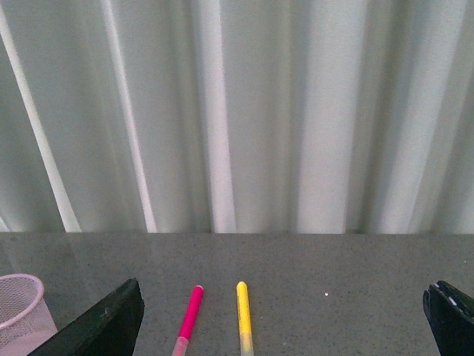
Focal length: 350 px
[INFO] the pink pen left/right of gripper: left
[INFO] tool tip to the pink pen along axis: 23.0 cm
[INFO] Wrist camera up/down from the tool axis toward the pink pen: down
